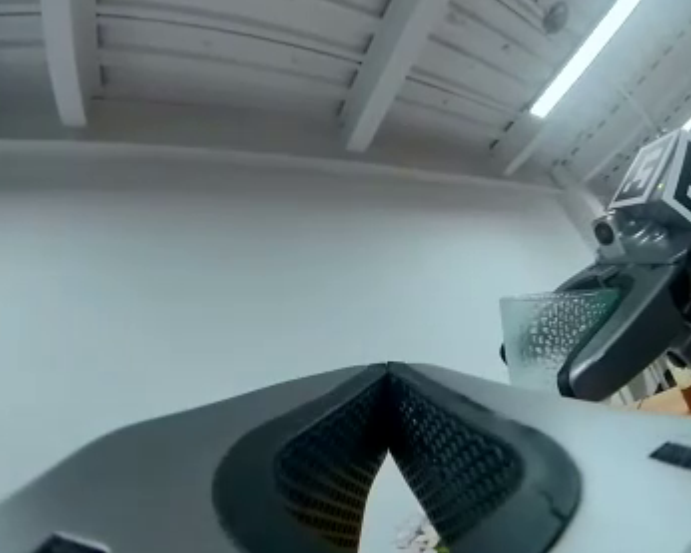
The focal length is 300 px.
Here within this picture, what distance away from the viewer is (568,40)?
135.1 centimetres

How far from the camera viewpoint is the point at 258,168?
1.623 metres

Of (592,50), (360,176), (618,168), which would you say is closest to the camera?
(592,50)

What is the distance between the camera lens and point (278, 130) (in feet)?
5.161

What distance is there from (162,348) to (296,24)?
1.569 m

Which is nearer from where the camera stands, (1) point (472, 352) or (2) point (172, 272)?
(2) point (172, 272)

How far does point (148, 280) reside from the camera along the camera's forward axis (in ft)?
4.056

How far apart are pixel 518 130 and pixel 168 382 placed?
9.299ft

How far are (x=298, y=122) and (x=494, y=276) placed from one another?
1586 millimetres

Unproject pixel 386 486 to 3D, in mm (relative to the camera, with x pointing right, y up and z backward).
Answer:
(136, -844, -1126)

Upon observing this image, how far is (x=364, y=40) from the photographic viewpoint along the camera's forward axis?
4.240ft

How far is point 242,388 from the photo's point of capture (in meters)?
1.182

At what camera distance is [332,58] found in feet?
4.469

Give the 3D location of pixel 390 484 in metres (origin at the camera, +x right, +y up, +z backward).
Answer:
(0.153, -0.843, -1.136)

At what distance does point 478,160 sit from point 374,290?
1567mm

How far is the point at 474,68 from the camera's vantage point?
1545 millimetres

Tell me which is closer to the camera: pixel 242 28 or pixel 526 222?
pixel 242 28
